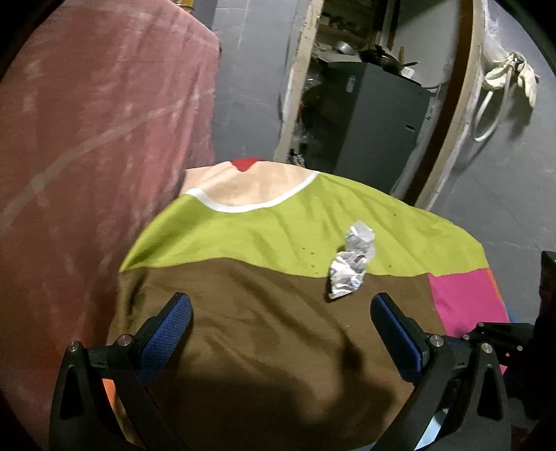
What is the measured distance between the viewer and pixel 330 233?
0.22m

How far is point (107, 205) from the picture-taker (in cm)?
13.3

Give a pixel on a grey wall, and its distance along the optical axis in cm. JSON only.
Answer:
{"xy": [250, 69], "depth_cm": 44.9}

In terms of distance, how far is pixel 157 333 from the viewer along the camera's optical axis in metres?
0.07

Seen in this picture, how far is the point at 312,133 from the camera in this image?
1.37 meters

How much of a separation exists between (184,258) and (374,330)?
6.17 inches

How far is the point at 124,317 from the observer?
0.10m

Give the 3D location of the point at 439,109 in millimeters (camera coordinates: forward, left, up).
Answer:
(650, -748, 577)

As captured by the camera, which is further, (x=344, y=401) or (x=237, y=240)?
(x=237, y=240)

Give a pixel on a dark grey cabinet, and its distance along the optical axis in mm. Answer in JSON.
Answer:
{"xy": [375, 114], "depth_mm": 875}

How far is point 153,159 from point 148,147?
20mm

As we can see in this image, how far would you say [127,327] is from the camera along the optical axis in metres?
0.10

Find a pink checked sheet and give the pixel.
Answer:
(97, 145)

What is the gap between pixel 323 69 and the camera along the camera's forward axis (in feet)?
3.81

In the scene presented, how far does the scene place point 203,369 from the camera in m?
0.09

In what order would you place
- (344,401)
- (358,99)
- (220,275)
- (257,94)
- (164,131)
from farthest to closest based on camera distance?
(358,99) > (257,94) > (164,131) > (220,275) > (344,401)

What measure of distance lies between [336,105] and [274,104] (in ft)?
2.28

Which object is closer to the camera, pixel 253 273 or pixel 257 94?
pixel 253 273

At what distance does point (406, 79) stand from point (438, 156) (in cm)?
48.9

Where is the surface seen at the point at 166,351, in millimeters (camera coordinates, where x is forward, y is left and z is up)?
(74, 50, -53)
